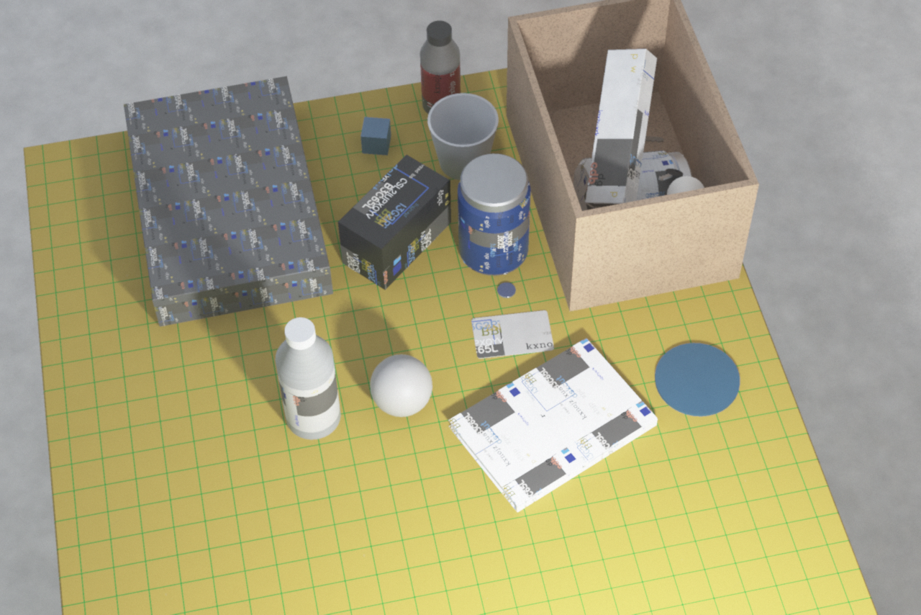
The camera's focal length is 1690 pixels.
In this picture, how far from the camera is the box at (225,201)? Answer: The box at (225,201) has a depth from the camera of 1.93m.
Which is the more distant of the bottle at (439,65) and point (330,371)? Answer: Out of the bottle at (439,65) and point (330,371), the one further from the camera is the bottle at (439,65).
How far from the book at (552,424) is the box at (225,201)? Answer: The real-world distance between the box at (225,201) and the book at (552,424) is approximately 0.46m.
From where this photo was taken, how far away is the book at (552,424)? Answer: By my estimate, the book at (552,424) is 1.80m from the camera.
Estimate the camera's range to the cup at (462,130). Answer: The distance between the lens and the cup at (462,130) is 2.03m.
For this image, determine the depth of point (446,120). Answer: Relative to the camera, point (446,120) sits at a depth of 2.01m.
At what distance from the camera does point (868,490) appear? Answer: The depth at point (868,490) is 2.55m.
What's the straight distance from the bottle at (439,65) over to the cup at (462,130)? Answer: Between the bottle at (439,65) and the cup at (462,130), the distance is 0.09m.
